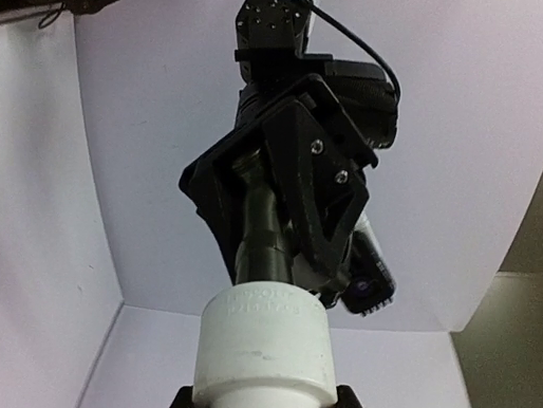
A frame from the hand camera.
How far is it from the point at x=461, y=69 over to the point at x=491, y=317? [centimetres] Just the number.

88.5

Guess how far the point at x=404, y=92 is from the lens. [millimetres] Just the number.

590

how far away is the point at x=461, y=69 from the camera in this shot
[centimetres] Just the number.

55.7

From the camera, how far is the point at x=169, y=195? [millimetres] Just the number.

728

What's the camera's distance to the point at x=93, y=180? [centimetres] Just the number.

69.6

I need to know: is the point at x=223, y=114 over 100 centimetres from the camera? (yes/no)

No.

